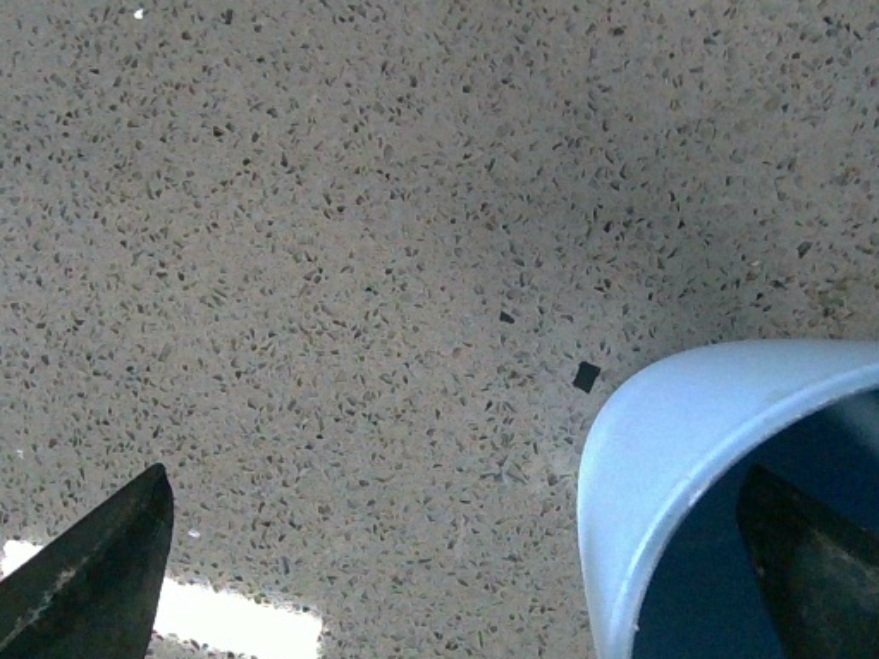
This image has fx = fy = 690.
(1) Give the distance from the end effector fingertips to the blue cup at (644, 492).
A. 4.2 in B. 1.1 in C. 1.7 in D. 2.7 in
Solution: B
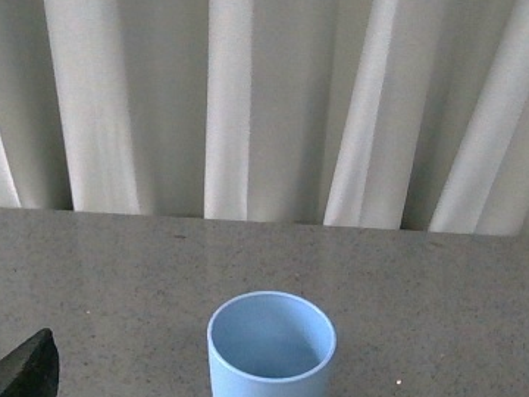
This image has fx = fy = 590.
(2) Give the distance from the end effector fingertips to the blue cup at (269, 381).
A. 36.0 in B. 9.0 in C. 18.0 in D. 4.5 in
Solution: B
